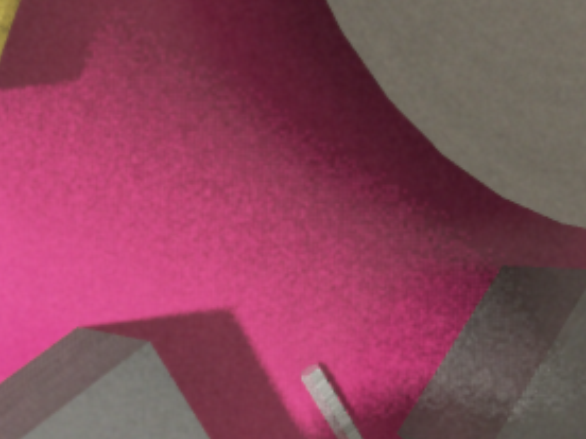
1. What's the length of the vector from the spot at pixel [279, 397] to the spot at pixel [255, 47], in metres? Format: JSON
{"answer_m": 0.063}
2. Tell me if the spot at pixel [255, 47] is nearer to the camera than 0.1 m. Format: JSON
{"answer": false}
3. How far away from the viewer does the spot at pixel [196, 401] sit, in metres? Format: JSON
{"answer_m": 0.213}
